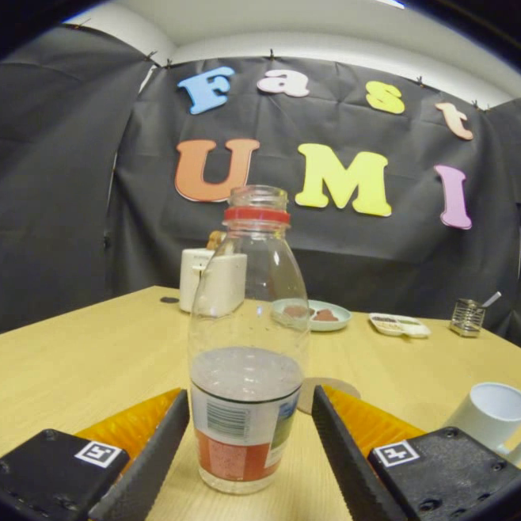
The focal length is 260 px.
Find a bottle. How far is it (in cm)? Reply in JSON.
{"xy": [248, 339], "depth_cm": 10.9}
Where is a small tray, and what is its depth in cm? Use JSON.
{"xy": [396, 325], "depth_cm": 51.5}
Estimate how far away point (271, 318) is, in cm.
11.0
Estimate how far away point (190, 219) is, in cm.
79.6
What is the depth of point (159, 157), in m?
0.79
